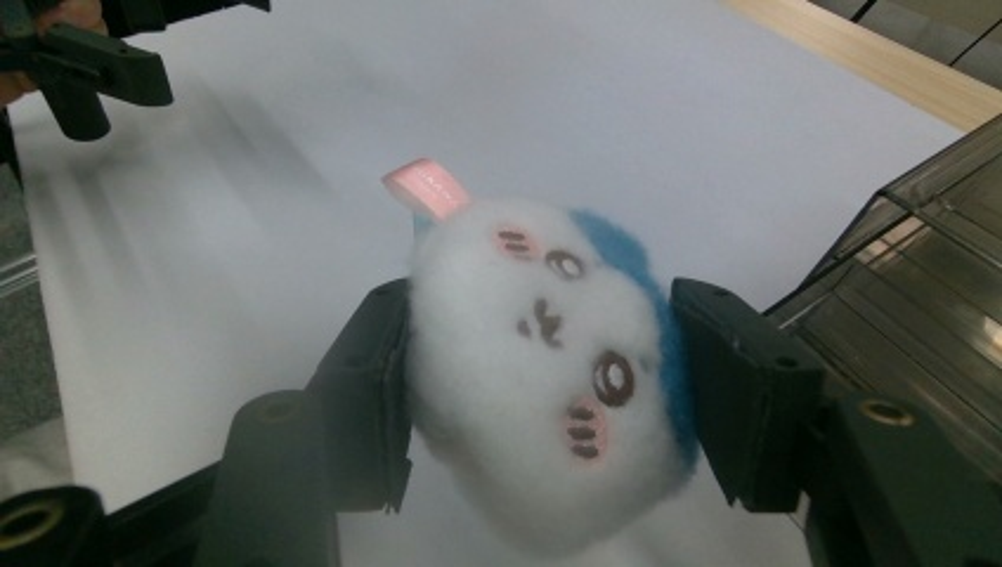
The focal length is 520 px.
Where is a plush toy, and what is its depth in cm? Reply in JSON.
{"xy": [551, 407], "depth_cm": 8.0}
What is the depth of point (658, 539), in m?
0.19
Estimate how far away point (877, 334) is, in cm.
18.6
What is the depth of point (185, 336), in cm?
24.9
